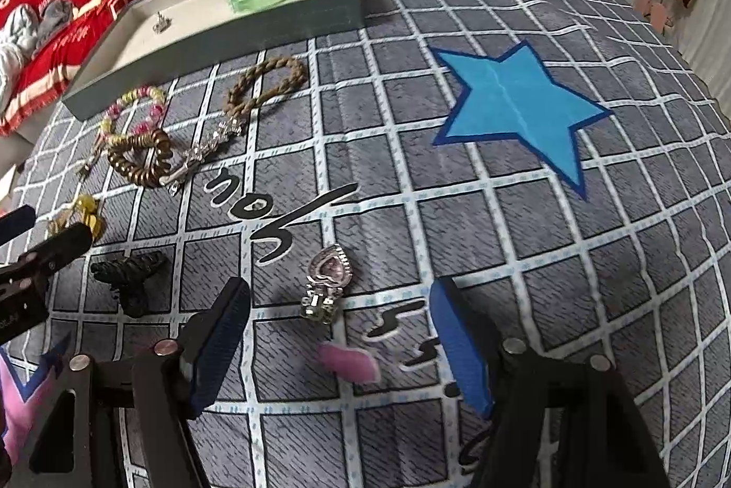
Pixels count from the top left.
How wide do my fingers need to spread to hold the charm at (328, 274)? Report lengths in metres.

0.016 m

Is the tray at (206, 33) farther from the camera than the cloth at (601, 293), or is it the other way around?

the tray

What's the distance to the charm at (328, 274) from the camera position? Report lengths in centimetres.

13.2 cm

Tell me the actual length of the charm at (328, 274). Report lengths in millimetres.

33 mm

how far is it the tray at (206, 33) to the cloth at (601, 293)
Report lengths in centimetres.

29.2 cm

